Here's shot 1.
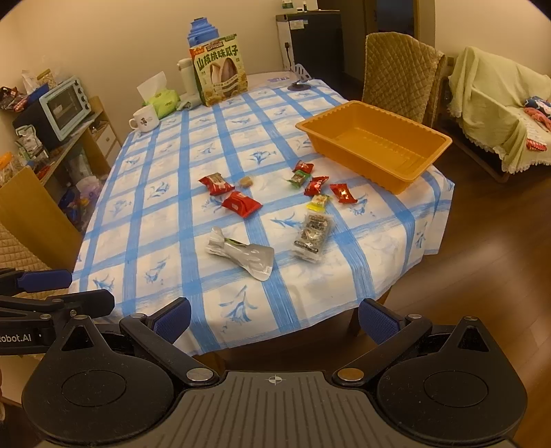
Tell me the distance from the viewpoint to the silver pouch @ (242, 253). The silver pouch @ (242, 253) sits about 36.0 centimeters away.
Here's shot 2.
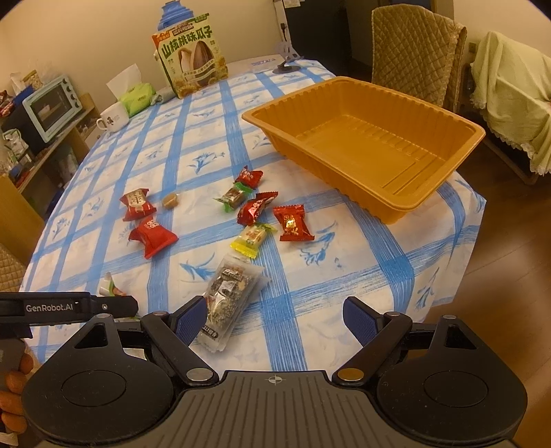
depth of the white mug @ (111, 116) It's roughly 63.4 centimeters from the lens.
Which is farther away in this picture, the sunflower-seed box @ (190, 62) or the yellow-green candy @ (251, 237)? The sunflower-seed box is the farther one.
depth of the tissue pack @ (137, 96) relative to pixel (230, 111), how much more Roughly 20.2 centimeters farther from the camera.
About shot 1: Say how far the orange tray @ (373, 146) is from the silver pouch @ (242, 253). It's about 38.5 centimeters.
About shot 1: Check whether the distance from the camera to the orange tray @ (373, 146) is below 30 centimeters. No.
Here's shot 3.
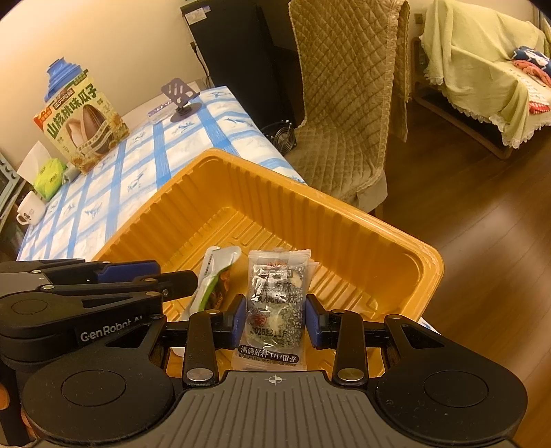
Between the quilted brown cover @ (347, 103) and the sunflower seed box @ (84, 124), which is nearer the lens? The sunflower seed box is closer to the camera.
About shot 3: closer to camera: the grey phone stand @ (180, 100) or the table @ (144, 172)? The nearer one is the table.
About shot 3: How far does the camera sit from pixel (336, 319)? 9.8 centimeters or so.
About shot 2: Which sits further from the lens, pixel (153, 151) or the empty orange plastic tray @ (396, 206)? pixel (153, 151)
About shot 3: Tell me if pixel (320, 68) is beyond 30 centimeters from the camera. Yes.
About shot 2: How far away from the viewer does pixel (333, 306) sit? Maybe 20.9 centimeters.
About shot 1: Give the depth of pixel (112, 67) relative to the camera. Looks like 108.0 centimeters.
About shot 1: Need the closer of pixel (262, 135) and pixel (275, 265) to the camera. Pixel (275, 265), it seems.
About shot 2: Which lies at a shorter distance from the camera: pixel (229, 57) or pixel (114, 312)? Pixel (114, 312) is closer to the camera.
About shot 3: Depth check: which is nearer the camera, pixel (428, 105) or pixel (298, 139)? Pixel (298, 139) is closest.
